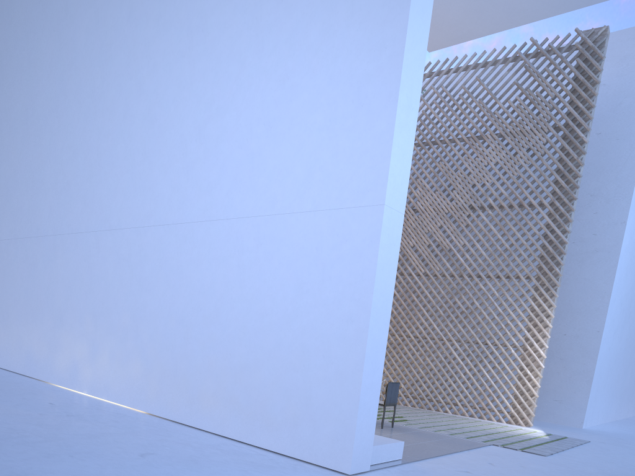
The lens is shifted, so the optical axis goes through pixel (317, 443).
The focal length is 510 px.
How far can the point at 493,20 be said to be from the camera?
4987 millimetres

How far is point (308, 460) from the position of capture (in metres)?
2.95

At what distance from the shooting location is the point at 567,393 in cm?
658

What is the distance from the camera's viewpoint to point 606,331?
20.9 feet

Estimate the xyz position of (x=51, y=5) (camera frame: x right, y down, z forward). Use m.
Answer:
(-2.30, -3.79, 4.42)

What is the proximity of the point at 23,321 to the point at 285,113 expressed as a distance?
3.82 metres

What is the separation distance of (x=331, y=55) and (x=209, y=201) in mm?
1115

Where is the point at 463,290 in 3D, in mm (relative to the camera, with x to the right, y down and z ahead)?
(2104, -2192, 7350)

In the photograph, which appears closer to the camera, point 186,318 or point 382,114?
point 382,114

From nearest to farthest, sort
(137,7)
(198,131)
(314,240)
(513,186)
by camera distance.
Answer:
(314,240), (198,131), (137,7), (513,186)

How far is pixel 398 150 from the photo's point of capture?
250cm

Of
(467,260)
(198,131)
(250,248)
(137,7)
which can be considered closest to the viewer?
(250,248)

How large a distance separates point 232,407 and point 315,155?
5.05 feet

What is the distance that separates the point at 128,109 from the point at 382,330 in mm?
2806

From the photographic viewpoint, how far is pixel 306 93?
2756 mm

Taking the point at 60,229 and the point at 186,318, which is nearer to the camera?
the point at 186,318

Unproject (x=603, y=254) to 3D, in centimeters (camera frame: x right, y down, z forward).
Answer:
(348, -229, 620)

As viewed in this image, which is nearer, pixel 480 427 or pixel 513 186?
pixel 480 427

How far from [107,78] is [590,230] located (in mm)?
5494

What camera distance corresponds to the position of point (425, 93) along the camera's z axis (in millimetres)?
6261

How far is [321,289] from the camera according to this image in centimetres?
279

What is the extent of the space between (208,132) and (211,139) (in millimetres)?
61

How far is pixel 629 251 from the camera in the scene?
253 inches
